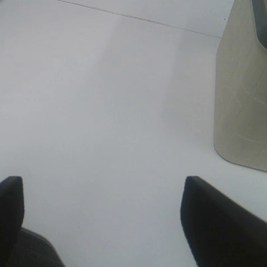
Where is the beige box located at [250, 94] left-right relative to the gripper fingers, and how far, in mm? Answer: right: 186
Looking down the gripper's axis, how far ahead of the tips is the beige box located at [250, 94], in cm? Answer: 23.0
